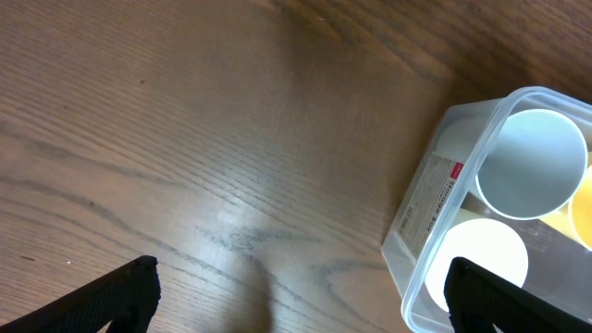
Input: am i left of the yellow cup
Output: Yes
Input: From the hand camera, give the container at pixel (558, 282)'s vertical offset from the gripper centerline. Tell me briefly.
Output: 17.8 centimeters down relative to the gripper axis.
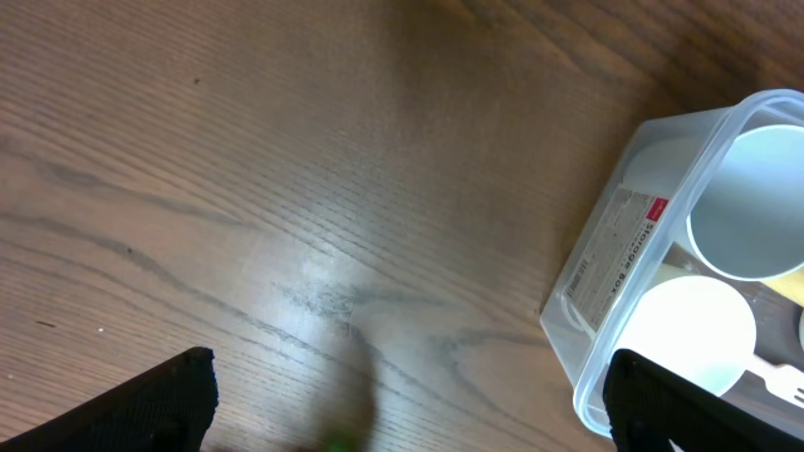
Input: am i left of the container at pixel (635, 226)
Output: Yes
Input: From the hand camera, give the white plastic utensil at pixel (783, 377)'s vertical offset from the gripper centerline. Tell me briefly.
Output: 16.6 centimeters down relative to the gripper axis.
